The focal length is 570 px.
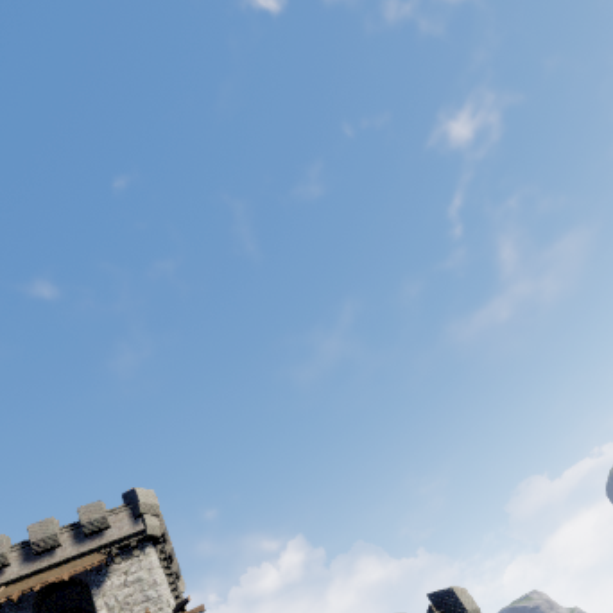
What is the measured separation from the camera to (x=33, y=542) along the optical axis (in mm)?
30411

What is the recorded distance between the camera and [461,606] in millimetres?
21789

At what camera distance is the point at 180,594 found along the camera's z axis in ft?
120

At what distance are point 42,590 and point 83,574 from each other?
206 cm

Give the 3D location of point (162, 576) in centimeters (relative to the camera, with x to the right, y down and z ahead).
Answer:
(-781, 1504, 2978)

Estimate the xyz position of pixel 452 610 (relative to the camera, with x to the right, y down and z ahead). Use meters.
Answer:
(6.22, 13.22, 21.98)

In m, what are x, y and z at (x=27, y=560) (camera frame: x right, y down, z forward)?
(-14.75, 13.97, 30.08)

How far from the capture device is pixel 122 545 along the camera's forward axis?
101ft

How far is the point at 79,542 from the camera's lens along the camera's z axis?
3089 cm

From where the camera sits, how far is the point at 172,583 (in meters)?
35.0

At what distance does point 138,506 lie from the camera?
32.2 metres

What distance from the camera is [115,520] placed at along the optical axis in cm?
3196

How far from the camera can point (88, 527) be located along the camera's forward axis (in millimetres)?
31204
